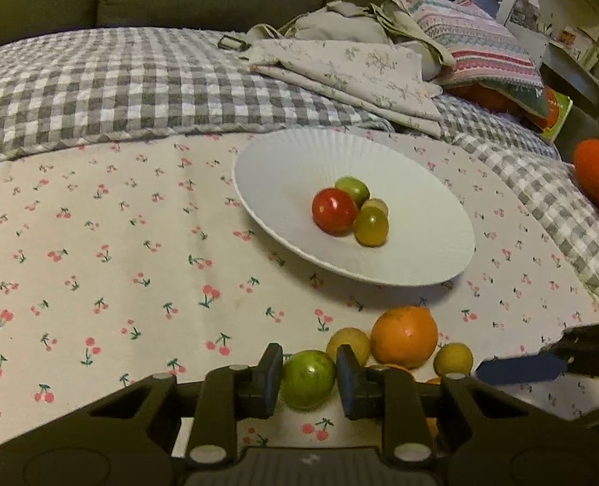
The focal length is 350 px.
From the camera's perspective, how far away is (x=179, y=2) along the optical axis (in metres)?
0.646

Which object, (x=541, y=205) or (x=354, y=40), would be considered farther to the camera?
(x=354, y=40)

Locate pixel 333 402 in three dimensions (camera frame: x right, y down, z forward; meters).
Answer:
(0.019, 0.092, 0.184)

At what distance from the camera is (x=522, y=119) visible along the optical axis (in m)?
0.726

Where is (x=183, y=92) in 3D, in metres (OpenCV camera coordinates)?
(-0.135, -0.177, 0.364)

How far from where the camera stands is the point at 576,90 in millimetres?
1225

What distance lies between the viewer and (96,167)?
11.67 inches

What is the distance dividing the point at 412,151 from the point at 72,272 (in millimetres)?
413

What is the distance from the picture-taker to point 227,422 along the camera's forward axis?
0.231 feet

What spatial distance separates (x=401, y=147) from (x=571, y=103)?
64.4cm

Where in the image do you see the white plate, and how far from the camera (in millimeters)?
(277, 181), 299 millimeters

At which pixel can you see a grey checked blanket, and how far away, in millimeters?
(104, 88), 325 millimeters

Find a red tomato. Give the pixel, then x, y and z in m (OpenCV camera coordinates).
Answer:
(335, 208), at (0.028, -0.028, 0.276)

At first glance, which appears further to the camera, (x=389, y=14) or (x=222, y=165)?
(x=389, y=14)

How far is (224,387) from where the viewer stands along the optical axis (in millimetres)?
90

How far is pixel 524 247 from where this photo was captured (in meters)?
0.342

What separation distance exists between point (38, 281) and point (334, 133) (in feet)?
1.020

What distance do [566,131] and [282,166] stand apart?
2.789 ft

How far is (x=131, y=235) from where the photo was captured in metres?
0.245

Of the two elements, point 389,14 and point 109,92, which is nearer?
point 109,92
